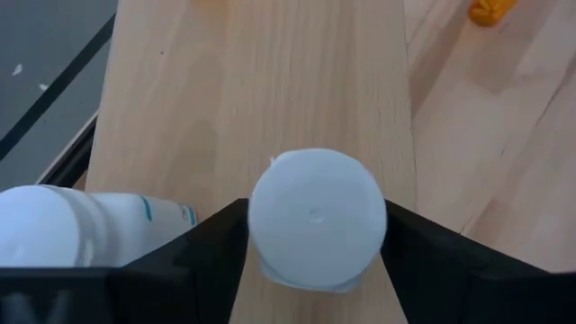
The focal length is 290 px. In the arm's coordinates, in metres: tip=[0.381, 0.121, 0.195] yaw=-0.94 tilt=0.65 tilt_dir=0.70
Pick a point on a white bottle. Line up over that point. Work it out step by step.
White bottle: pixel (318, 222)
Spot straight below the gripper: (316, 215)
Error right in the image ≈ -0.001 m
Error up in the image ≈ -0.006 m
Image right, in the arm's axes = (cos(yaw), sin(yaw)) = (cos(-0.94), sin(-0.94)) = (0.590, -0.808)
Image up, in the arm's axes = (-sin(yaw), cos(yaw)) = (0.808, 0.590)
Move = error right · image right + error up · image up = -0.001 · (0.590, -0.808) + (-0.006) · (0.808, 0.590) = (-0.005, -0.003) m
Goal = tip + move = (0.381, 0.121) + (-0.005, -0.003) = (0.376, 0.118) m
Distance to move = √((-0.005)² + (-0.003)²) = 0.006 m
Lined up before moving (within 0.02 m)? 0.006 < 0.02, so yes
